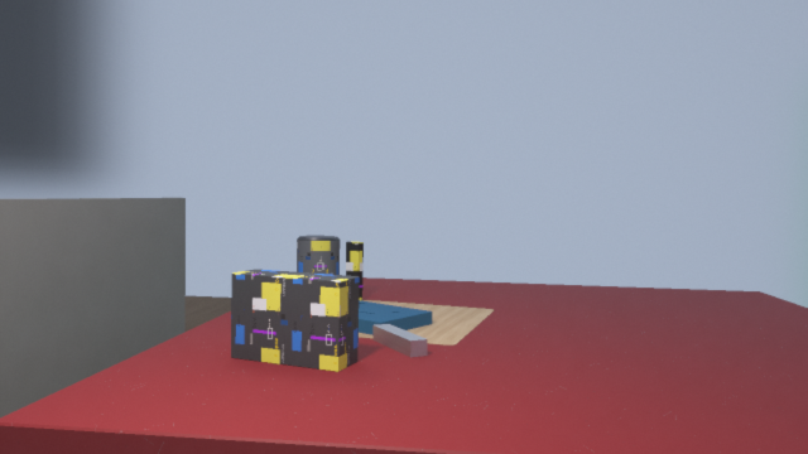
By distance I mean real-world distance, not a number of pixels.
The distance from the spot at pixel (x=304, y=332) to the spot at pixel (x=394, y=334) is 133 mm.
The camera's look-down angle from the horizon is 3 deg.
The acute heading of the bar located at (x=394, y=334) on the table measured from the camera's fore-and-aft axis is 28 deg.
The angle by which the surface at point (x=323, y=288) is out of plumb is 0 deg.
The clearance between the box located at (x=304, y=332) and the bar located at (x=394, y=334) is 64 mm.
